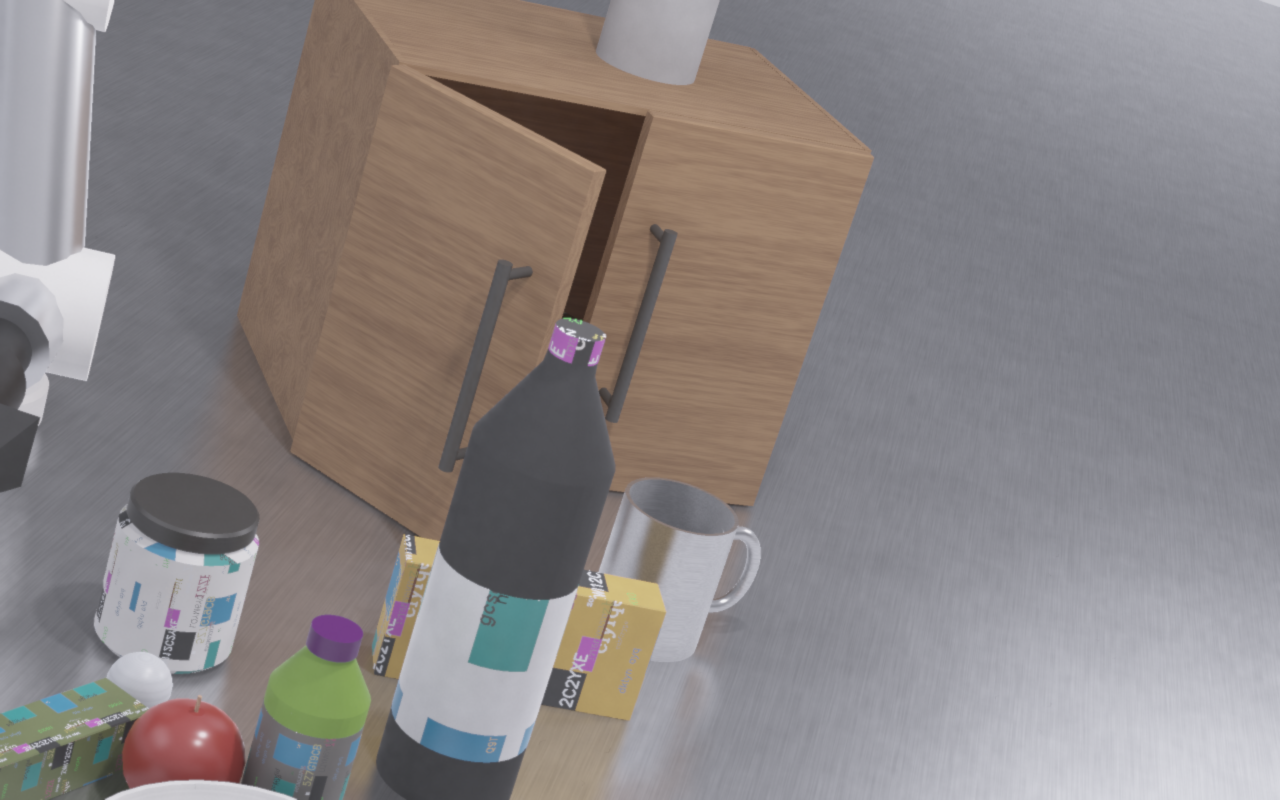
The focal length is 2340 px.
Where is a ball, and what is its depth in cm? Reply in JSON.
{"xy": [142, 677], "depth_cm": 140.6}
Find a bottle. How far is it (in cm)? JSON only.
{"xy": [312, 716], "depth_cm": 130.9}
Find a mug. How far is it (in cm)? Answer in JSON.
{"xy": [678, 555], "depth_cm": 165.3}
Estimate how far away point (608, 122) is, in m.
2.077
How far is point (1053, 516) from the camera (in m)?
2.173
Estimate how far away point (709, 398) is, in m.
1.921
